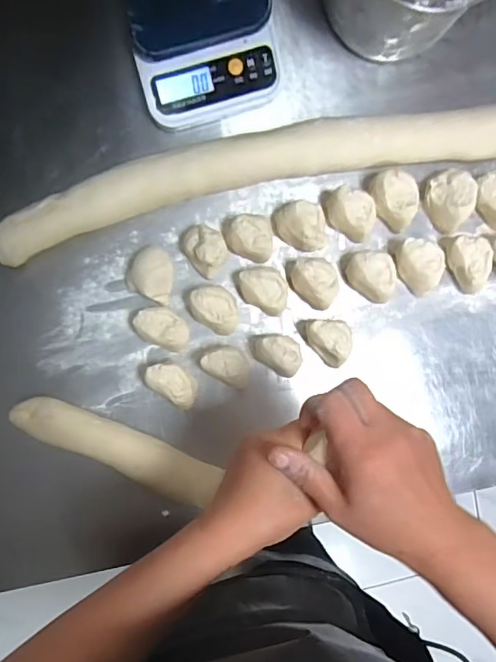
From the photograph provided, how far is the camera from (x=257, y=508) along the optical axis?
36.3cm

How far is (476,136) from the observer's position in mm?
581

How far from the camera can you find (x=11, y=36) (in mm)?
556

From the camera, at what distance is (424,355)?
1.901ft

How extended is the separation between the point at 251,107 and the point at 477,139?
22.8cm

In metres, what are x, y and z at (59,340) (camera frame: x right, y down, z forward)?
(-0.198, 0.016, 0.535)

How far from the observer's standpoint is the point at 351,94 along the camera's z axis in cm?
58.5

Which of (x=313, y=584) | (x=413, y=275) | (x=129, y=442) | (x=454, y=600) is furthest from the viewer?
(x=413, y=275)

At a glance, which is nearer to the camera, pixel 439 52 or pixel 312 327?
pixel 312 327

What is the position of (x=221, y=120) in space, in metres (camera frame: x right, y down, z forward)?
(-0.029, -0.195, 0.558)

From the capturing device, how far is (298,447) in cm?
38.1

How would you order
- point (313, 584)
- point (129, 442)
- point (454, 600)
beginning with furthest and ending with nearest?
point (129, 442), point (313, 584), point (454, 600)

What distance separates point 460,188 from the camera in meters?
0.56

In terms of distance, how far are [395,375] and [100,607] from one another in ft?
1.30

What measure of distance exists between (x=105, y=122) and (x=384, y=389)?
1.312 feet

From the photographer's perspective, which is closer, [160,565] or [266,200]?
[160,565]

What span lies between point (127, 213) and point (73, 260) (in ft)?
0.26

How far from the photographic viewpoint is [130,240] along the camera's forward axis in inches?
21.71

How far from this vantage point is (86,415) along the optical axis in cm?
50.7

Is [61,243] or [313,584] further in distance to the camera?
[61,243]

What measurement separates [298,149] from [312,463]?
1.054 ft

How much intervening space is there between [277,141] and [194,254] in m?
0.13

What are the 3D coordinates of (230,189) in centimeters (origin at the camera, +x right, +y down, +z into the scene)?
(-2.0, -13.0, 54.9)
